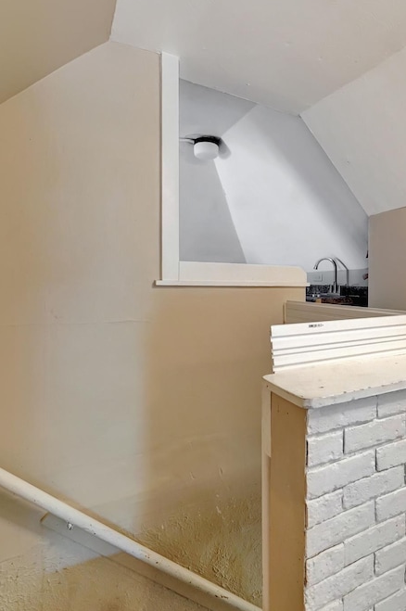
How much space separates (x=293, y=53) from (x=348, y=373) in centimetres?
145

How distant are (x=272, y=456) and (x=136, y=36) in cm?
166

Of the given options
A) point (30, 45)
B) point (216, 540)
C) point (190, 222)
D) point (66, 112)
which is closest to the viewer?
point (30, 45)

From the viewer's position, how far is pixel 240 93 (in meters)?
1.87

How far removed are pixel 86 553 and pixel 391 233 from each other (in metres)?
2.16

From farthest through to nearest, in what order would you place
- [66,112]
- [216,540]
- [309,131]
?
1. [309,131]
2. [216,540]
3. [66,112]

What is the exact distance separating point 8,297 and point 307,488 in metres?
1.25

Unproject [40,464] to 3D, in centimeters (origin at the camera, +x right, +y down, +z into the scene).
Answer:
(-64, 63, 146)

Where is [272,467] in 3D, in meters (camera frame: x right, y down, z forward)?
(0.15, 0.34, 0.74)

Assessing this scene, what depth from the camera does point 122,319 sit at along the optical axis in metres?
1.54

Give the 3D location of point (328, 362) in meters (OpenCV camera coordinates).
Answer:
(0.30, 0.14, 0.84)

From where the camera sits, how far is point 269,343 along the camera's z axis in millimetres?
1810

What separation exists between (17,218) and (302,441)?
4.26 ft

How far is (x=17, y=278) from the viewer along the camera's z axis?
4.60 feet

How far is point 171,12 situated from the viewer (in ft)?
4.43

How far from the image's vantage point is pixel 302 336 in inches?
32.3

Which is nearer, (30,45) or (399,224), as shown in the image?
(30,45)

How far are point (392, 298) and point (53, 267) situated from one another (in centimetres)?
175

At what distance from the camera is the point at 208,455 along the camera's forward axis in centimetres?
171

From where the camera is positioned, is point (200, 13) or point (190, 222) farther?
point (190, 222)

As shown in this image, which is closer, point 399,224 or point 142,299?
point 142,299

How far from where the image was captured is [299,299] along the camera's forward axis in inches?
74.9

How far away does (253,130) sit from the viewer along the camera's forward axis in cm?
224
